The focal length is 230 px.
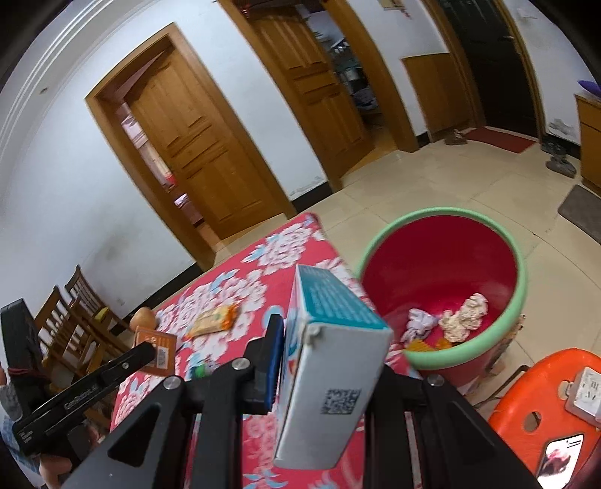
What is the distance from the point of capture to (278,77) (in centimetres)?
128.9

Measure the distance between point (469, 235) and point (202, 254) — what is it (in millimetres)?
1987

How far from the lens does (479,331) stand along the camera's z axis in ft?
1.08

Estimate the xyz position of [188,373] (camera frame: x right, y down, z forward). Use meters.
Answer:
(-0.170, 0.168, 0.288)

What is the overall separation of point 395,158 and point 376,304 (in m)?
1.97

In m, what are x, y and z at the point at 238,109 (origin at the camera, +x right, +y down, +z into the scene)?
(-0.457, -1.101, 1.366)

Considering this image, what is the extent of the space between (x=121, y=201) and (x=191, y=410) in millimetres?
2097

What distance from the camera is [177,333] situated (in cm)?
38.5

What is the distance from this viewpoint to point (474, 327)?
13.36 inches

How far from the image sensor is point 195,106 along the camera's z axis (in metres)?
1.46

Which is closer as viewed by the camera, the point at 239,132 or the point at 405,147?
the point at 239,132

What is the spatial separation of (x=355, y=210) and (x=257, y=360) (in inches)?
59.97

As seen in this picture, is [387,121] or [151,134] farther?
[387,121]

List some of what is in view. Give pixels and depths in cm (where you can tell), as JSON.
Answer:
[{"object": "whitish crumpled wad", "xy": [419, 323], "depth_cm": 41.1}, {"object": "orange plastic stool", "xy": [544, 406]}, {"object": "beige crumpled paper wad", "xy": [464, 318], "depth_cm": 34.9}]

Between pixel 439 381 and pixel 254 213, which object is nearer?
pixel 439 381

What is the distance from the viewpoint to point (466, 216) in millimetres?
274

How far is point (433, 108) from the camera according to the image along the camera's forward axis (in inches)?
61.60

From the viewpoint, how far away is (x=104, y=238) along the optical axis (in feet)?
5.06
